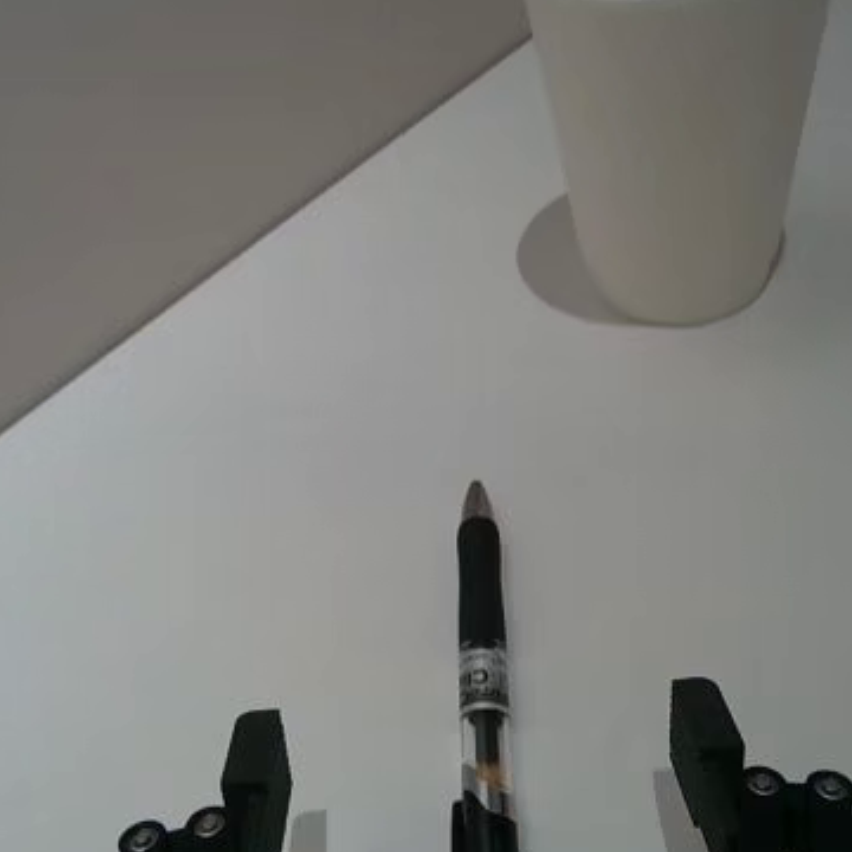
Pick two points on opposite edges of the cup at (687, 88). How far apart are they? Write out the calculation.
Actual size ~ 7.5 cm
Edge pixels: (537, 55), (805, 115)
Apparent size = sqrt((805 - 537)**2 + (115 - 55)**2) = 275 px
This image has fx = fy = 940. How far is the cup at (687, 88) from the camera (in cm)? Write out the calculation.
Depth = focal length * actual size / apparent size = 940 * 7.5 / 275 = 25.6 cm
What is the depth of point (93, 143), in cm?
31.9
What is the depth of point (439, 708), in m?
0.218
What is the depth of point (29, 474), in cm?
29.2
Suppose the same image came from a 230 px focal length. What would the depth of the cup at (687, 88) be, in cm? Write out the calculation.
Depth = focal length * actual size / apparent size = 230 * 7.5 / 275 = 6.3 cm
